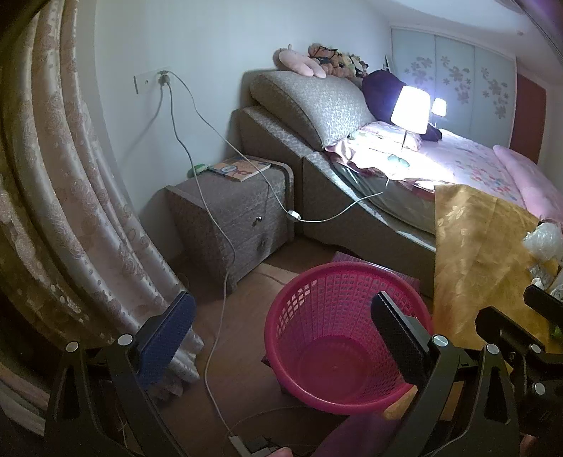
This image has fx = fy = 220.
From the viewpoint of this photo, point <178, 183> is 91 cm away.
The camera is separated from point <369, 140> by 103 cm.
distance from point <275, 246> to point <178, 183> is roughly 55 cm
